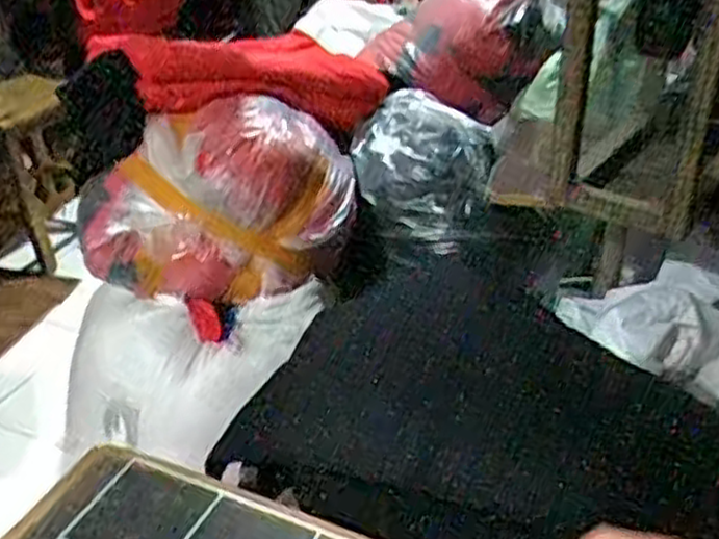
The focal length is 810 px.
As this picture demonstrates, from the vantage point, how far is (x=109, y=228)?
1.398 m

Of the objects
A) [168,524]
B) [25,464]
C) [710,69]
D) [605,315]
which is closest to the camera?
[168,524]

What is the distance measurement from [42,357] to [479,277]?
132.4 centimetres

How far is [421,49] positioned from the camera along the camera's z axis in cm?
199.5

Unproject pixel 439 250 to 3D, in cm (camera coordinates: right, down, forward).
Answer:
(14.8, -3.5, 149.6)

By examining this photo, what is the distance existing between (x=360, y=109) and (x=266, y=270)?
0.344 m

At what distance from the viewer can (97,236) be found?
1.412m

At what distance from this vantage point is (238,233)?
139.8cm

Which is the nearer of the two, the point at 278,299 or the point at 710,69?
the point at 710,69

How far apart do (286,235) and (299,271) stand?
0.066 metres

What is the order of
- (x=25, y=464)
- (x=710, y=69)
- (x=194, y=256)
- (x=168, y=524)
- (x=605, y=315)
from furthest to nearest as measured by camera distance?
(x=25, y=464) → (x=605, y=315) → (x=194, y=256) → (x=710, y=69) → (x=168, y=524)

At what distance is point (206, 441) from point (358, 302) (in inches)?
14.38

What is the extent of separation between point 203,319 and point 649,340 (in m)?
0.823

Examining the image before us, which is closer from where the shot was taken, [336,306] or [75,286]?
[336,306]

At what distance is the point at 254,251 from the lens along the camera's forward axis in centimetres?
141.3

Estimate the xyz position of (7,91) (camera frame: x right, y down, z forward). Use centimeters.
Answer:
(-109.6, -55.6, 256.3)

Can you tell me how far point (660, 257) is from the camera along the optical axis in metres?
1.499

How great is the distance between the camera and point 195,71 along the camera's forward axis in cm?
139.1

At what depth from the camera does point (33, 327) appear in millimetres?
2489

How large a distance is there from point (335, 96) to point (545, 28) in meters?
0.512

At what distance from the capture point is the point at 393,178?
4.865 ft

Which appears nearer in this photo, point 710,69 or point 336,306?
point 710,69

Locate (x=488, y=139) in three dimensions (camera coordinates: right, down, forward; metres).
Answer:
(0.226, -0.227, 1.423)
